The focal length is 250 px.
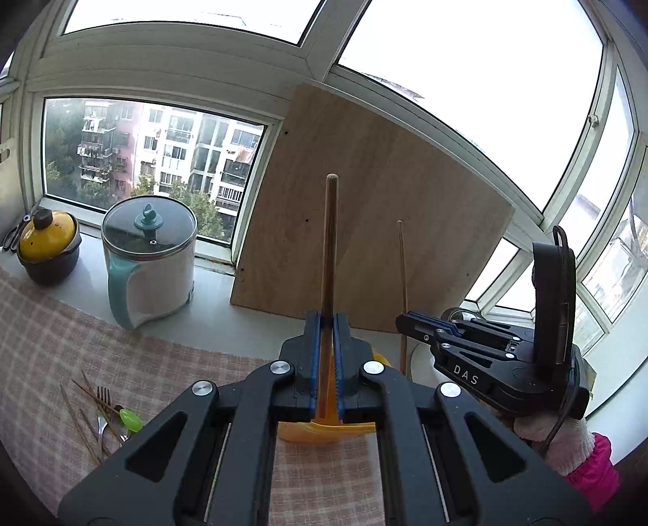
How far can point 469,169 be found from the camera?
1.350 feet

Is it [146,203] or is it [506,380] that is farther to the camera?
[146,203]

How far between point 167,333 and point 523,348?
0.47 m

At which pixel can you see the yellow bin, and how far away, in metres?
(324,431), 0.208 metres

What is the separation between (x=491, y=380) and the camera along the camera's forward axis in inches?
4.17

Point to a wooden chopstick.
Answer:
[329, 251]

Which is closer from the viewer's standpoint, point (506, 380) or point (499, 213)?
point (506, 380)

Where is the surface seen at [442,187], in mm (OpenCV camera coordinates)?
(216, -127, 413)

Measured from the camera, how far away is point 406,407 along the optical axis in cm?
5.9

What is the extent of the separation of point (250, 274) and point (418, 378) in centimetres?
37.8

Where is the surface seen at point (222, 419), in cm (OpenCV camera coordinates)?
(-3.3, 5.2, 6.2)

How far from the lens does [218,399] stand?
65 millimetres

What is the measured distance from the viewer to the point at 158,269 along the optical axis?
0.961 feet

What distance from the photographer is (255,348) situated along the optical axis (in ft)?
1.32

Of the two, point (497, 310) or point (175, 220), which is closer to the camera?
point (175, 220)

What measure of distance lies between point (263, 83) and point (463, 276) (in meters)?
0.57

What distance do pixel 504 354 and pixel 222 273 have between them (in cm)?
51.7

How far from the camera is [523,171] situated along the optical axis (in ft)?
1.77

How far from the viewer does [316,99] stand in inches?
12.29
